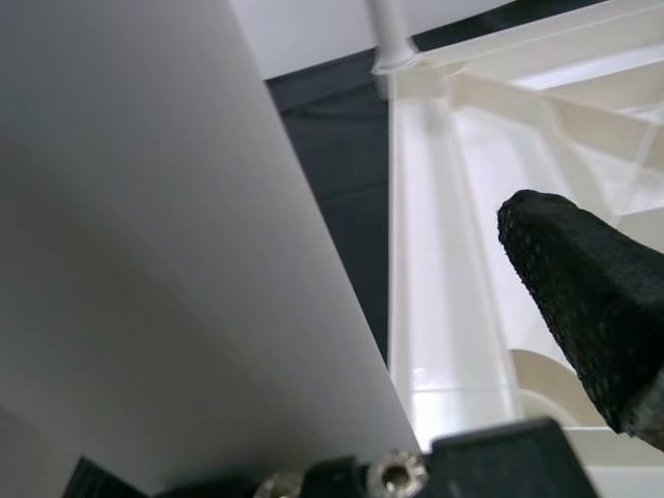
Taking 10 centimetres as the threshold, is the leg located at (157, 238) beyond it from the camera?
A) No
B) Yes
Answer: A
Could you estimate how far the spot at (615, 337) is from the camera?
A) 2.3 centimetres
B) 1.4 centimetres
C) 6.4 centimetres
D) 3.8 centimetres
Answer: C
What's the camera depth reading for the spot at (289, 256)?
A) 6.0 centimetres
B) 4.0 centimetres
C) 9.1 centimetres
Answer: A
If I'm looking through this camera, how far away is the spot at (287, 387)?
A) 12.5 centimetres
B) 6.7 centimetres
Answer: B
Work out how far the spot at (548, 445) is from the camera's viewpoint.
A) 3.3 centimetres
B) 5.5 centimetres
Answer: B
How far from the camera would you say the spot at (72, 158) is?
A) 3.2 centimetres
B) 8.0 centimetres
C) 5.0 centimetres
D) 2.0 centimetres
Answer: C
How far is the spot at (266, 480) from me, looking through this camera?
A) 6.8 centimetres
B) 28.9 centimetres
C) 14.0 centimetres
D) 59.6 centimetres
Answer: A
